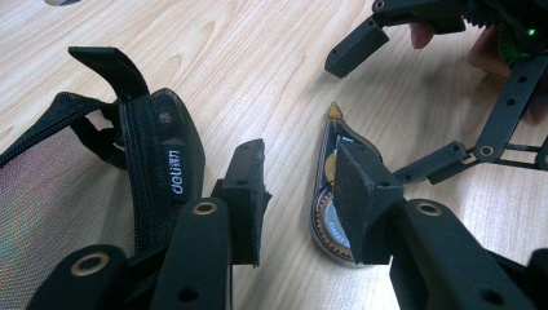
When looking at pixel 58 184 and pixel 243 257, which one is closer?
pixel 243 257

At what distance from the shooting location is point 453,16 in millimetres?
148

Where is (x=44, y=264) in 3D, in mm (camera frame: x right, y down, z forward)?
(-127, 60, 154)

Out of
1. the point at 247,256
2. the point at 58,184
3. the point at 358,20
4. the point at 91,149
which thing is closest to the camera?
the point at 247,256

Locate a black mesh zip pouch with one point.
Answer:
[162,149]

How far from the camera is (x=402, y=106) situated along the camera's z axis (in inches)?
7.84

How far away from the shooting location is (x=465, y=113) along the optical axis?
0.19 meters

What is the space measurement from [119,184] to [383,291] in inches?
6.51

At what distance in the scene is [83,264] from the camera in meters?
0.06

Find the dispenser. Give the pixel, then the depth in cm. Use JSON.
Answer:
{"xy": [330, 146], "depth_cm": 17.4}

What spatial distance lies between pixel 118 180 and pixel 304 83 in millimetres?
146

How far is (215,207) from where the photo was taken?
73 mm

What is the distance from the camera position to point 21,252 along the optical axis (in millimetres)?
157

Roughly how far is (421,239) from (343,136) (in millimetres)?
119

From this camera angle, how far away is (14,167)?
185 mm

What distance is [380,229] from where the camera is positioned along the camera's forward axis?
7.8cm

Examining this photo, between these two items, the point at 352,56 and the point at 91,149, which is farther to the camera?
the point at 352,56

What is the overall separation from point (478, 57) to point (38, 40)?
35.0 cm

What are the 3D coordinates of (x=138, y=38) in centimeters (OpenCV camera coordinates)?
(-12.0, -10.4, 24.7)
